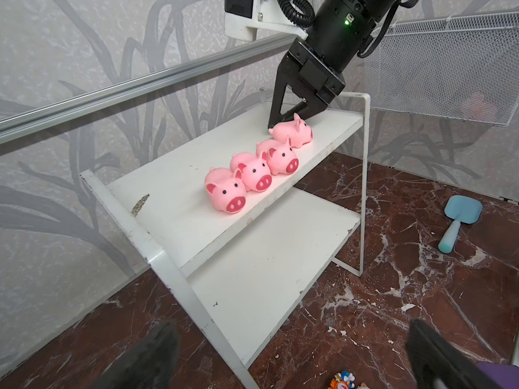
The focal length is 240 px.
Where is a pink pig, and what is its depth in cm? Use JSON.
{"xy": [225, 186], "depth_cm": 19.7}
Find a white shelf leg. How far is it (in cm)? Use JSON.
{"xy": [365, 157], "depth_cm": 34.8}
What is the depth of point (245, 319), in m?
0.316
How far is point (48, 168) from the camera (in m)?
0.469
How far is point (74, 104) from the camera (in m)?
0.446
